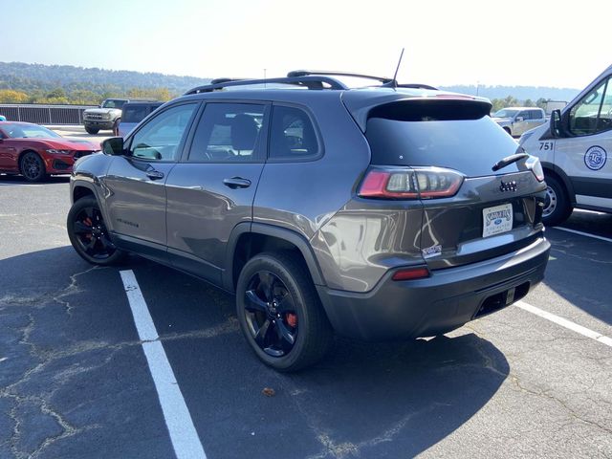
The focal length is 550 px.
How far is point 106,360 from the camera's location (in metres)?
3.72

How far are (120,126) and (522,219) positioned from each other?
1567 cm

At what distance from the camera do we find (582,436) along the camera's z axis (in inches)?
116

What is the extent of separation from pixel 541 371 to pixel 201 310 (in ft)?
8.74

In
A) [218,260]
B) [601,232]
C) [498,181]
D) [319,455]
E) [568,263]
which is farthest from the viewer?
[601,232]

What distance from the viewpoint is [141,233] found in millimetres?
4824

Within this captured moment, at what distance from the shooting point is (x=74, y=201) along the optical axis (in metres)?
5.99

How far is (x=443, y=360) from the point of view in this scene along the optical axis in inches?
149

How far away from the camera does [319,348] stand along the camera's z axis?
11.1ft

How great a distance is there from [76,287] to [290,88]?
290cm

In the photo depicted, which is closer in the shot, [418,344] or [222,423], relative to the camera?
[222,423]

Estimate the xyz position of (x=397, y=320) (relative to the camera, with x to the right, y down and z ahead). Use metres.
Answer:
(0.50, 0.50, 3.01)

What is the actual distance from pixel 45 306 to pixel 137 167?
1407mm

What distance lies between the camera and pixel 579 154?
288 inches

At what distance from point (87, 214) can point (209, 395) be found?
3.19 meters

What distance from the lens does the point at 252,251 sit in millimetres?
3891

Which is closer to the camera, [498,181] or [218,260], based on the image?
[498,181]

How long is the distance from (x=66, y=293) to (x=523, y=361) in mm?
3883

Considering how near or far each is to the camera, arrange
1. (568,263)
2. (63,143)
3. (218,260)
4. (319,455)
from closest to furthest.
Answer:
(319,455) < (218,260) < (568,263) < (63,143)

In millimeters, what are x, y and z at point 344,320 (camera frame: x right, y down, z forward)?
(222, 523, 3162)

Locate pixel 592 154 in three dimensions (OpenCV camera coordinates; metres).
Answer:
(3.71, -0.97, 7.15)

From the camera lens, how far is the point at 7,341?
4004 mm

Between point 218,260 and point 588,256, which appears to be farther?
point 588,256
